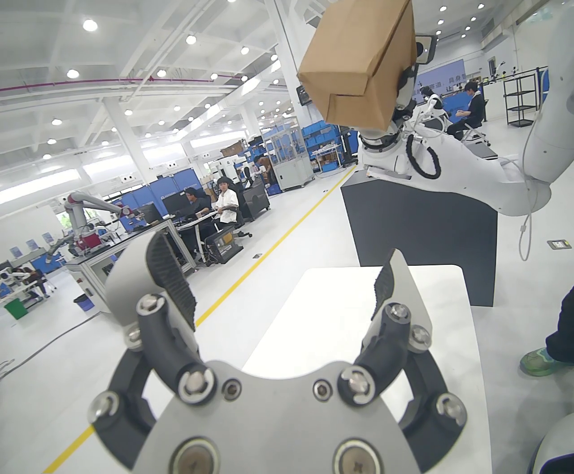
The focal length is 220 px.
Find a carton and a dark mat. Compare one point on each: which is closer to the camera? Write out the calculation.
Carton: at (359, 68), depth ~ 16.2 cm
Dark mat: at (416, 229), depth ~ 120.4 cm
Comparison: 16.2 < 120.4
Closer: carton
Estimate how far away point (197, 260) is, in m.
3.371
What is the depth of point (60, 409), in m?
1.616
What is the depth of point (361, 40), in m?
0.163
